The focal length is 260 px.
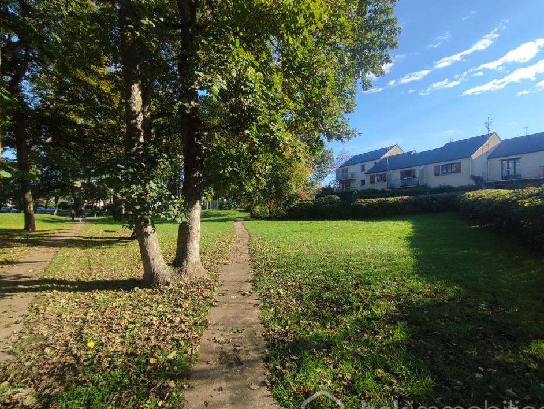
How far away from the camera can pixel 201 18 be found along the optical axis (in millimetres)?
6921

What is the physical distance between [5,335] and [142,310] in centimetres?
191

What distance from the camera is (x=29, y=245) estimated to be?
1170 centimetres

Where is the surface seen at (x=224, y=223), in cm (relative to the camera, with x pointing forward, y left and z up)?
(2340, 422, -173)

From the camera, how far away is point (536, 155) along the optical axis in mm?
27442

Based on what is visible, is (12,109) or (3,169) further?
(12,109)

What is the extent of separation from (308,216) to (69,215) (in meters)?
33.5

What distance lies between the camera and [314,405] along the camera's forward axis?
2460 millimetres

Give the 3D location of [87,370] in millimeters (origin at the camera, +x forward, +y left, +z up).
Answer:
(3119, 2189, -1972)

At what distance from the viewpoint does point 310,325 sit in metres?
3.97

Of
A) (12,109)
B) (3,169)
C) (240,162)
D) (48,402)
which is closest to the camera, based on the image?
(48,402)

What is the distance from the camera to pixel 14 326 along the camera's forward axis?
440cm

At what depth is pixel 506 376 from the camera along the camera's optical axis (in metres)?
2.65

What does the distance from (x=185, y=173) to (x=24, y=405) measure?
15.1 feet

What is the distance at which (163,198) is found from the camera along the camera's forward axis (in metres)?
4.93

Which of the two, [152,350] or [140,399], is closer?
[140,399]

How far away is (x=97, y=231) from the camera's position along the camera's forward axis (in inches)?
742

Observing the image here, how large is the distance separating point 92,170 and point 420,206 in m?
19.6

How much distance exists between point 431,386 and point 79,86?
16.8m

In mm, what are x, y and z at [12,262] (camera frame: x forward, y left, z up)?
(8556, 8409, -1886)

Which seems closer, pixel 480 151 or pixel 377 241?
pixel 377 241

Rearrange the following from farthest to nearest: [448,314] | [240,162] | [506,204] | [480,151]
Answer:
[480,151], [506,204], [240,162], [448,314]

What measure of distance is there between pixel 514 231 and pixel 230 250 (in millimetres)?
9733
